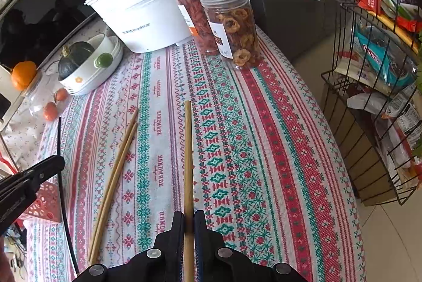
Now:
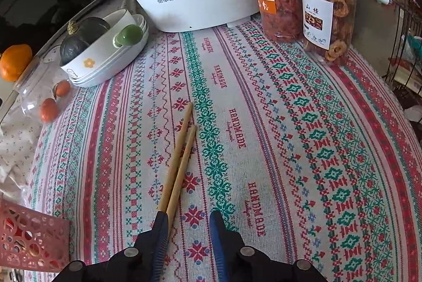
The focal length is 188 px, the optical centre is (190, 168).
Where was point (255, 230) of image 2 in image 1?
[158, 182]
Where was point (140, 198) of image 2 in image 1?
[104, 167]
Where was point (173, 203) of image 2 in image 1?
[118, 168]
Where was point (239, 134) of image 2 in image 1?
[159, 127]
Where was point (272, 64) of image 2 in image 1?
[193, 76]
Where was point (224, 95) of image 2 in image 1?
[157, 102]
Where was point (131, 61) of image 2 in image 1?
[109, 76]
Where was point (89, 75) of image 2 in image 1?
[79, 87]
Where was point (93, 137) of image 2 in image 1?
[81, 132]
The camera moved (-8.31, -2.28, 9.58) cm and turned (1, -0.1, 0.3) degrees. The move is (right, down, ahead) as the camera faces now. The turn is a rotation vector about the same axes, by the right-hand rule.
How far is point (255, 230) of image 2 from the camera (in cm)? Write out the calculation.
Match in image 1: (158, 182)
Lens distortion: too large to triangulate
Depth ≈ 12.2 cm
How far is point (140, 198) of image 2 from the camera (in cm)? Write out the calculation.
Match in image 1: (104, 167)
Lens distortion: too large to triangulate
Depth ≈ 16.5 cm
